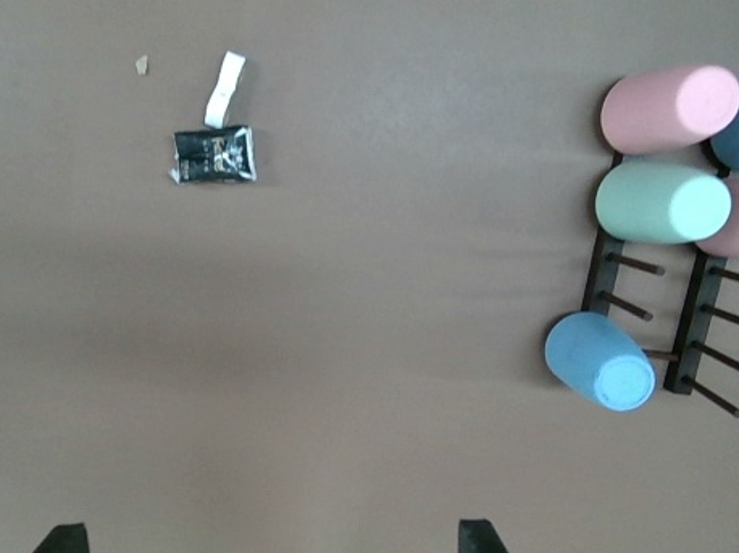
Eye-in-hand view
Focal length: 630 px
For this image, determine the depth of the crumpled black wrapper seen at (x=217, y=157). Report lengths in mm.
610 mm
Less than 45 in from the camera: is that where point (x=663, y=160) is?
Yes
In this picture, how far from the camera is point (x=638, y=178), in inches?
23.2 in
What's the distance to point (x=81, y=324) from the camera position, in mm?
652 mm
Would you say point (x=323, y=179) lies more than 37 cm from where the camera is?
Yes
